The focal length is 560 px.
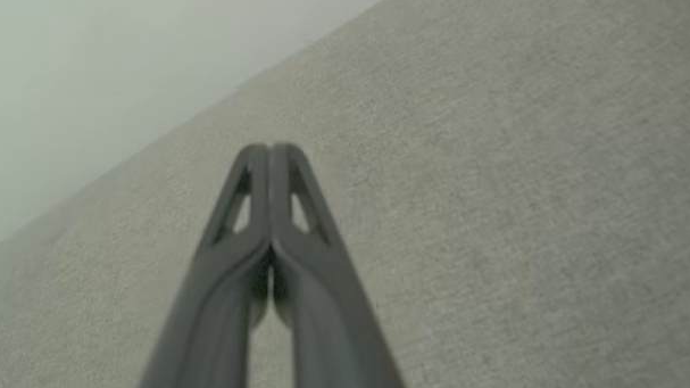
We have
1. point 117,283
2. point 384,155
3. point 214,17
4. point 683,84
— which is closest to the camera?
point 683,84

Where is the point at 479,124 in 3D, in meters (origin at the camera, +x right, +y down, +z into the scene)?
(0.062, -0.033, 0.269)

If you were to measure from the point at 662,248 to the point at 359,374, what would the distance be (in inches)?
6.45

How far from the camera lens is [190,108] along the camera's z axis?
68.6 cm

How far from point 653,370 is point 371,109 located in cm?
19.2

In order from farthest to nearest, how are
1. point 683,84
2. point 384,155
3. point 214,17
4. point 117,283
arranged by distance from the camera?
point 214,17
point 117,283
point 384,155
point 683,84

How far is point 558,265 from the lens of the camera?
0.207 metres

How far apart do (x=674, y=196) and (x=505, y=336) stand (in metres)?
0.074

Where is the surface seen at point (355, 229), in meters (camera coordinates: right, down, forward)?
(0.004, 0.016, 0.267)

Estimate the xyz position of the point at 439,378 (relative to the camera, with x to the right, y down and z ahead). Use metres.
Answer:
(0.031, 0.062, 0.204)

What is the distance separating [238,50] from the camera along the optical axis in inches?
25.08

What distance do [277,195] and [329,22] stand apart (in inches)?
22.45

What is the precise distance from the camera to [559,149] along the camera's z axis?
23.7 centimetres

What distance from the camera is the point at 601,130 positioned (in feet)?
0.763

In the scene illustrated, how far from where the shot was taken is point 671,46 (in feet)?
0.792

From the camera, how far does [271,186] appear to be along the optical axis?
8.9 cm

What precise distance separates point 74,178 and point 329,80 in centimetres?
52.7

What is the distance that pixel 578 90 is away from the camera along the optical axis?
251 mm

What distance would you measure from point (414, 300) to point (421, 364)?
2.5cm

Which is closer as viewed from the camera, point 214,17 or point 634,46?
point 634,46

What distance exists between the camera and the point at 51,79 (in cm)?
64.8

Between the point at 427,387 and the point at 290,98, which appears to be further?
the point at 290,98

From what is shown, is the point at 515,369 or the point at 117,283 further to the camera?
the point at 117,283
